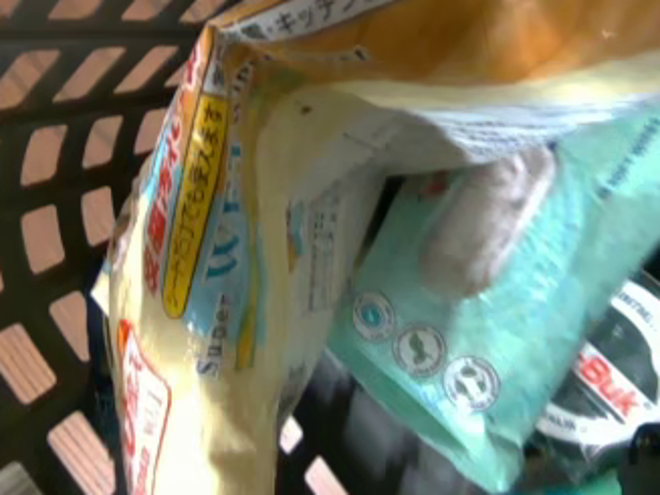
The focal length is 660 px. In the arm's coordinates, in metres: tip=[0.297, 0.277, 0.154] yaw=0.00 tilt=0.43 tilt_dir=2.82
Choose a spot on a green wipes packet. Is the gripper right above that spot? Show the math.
Green wipes packet: at (515, 239)
Spot straight below the gripper: (423, 264)
Error right in the picture ≈ 0.022 m
Error up in the picture ≈ 0.011 m
Picture right, in the arm's axes = (cos(yaw), sin(yaw)) = (cos(0.00), sin(0.00)) = (1.000, 0.000)
Picture up, in the arm's axes = (-sin(yaw), cos(yaw)) = (0.000, 1.000)
Move = error right × picture right + error up × picture up = 0.022 × (1.000, 0.000) + 0.011 × (0.000, 1.000) = (0.022, 0.011) m
Goal = tip + move = (0.297, 0.277) + (0.022, 0.011) = (0.319, 0.288) m
Length of the move = √(0.022² + 0.011²) = 0.025 m
Lined up (within 0.02 m)? 0.025 ≥ 0.02, so no
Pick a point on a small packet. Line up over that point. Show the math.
Small packet: at (658, 360)
Spot straight below the gripper: (423, 264)
Error right in the picture ≈ 0.062 m
Error up in the picture ≈ -0.027 m
Picture right, in the arm's axes = (cos(yaw), sin(yaw)) = (cos(0.00), sin(0.00)) = (1.000, 0.000)
Picture up, in the arm's axes = (-sin(yaw), cos(yaw)) = (0.000, 1.000)
Move = error right × picture right + error up × picture up = 0.062 × (1.000, 0.000) + (-0.027) × (0.000, 1.000) = (0.062, -0.027) m
Goal = tip + move = (0.297, 0.277) + (0.062, -0.027) = (0.359, 0.250) m
Length of the move = √(0.062² + (-0.027)²) = 0.068 m
Lined up before the move (within 0.02 m)? 0.068 ≥ 0.02, so no
